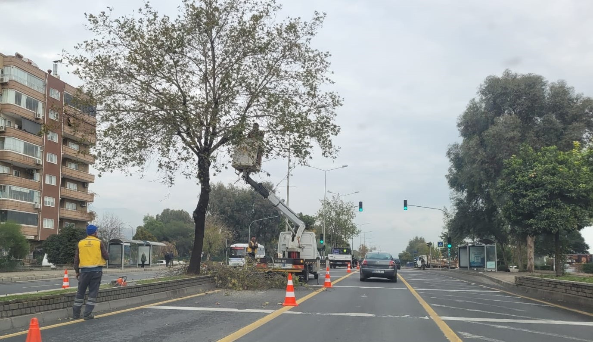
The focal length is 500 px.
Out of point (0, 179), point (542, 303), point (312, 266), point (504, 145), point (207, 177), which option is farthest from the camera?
point (0, 179)

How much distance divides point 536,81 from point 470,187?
8.88 meters

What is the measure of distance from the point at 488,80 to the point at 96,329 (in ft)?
117

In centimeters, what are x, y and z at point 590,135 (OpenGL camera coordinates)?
(1928, 233, -3256)

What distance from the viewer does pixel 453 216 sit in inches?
1679

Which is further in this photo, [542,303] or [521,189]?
[521,189]

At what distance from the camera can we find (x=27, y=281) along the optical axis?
2762cm

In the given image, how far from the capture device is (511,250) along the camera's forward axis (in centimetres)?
5784

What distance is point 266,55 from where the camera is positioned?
658 inches

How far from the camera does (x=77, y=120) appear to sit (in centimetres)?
1576

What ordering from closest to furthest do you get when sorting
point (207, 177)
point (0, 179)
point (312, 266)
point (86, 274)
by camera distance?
point (86, 274)
point (207, 177)
point (312, 266)
point (0, 179)

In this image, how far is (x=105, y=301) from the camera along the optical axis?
1080cm

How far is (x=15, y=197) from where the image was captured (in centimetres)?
4688

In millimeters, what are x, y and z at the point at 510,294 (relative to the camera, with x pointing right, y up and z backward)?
(7802, -4488, -18047)

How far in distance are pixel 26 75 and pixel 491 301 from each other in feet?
157

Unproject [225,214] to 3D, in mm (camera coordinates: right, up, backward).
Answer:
(-10411, -6380, -73125)

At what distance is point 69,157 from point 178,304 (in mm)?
49101

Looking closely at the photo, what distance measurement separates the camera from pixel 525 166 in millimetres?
24500

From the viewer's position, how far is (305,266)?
19812 millimetres

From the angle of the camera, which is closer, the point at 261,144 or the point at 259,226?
the point at 261,144

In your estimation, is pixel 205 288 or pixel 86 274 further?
pixel 205 288

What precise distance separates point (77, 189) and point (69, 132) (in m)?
46.0

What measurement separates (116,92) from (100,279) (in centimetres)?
784
